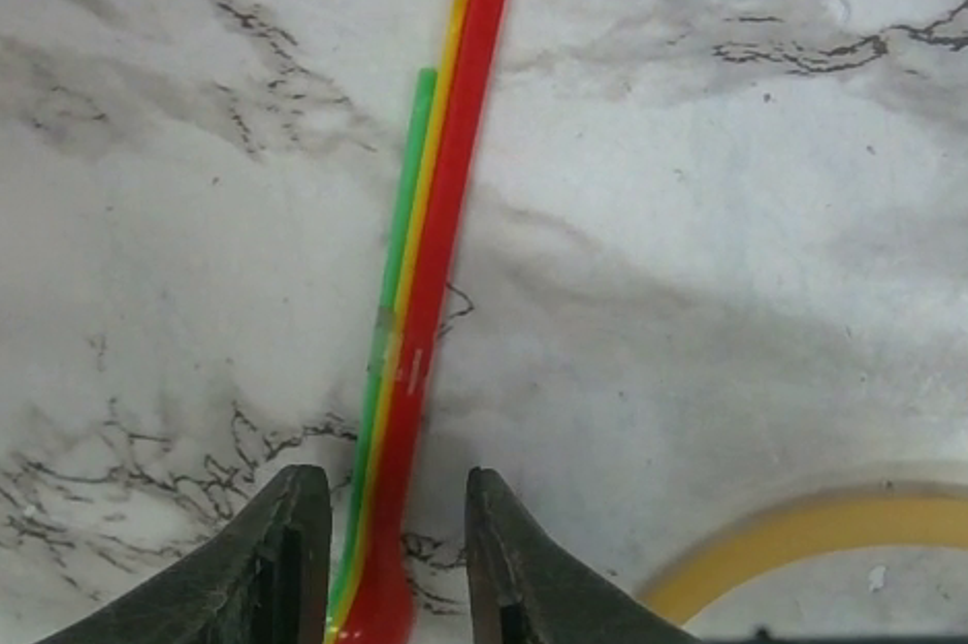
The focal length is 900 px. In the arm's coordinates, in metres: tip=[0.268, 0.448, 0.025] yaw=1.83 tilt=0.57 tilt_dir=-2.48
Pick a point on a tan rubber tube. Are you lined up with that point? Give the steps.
Tan rubber tube: at (849, 523)
Going straight down, the gripper lands at: (404, 472)
Offset right in the image ≈ 0.072 m
Offset up in the image ≈ -0.002 m
Image right, in the arm's axes = (cos(yaw), sin(yaw)) = (cos(1.83), sin(1.83)) = (-0.256, 0.967)
Image up, in the arm's axes = (-sin(yaw), cos(yaw)) = (-0.967, -0.256)
Move = offset right × image right + offset up × image up = 0.072 × (-0.256, 0.967) + (-0.002) × (-0.967, -0.256) = (-0.016, 0.070) m
Target = tip + move = (0.268, 0.448) + (-0.016, 0.070) = (0.252, 0.518) m
Distance to move = √((-0.016)² + 0.070²) = 0.072 m
Lined up (within 0.02 m)? 0.072 ≥ 0.02, so no
